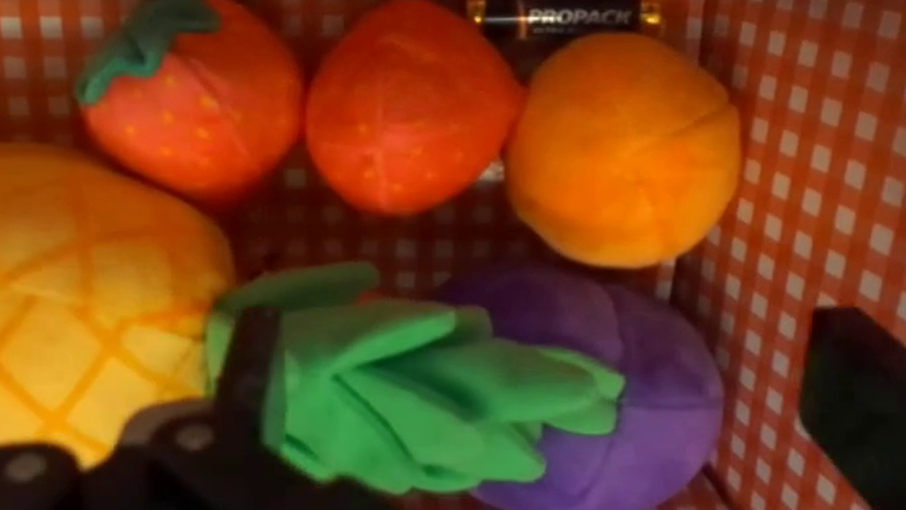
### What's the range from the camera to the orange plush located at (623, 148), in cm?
22.2

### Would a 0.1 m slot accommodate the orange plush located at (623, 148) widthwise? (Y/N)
Y

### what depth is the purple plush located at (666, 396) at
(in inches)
9.1

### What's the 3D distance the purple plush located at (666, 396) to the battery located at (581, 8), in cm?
9.7

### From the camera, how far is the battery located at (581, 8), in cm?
24.0

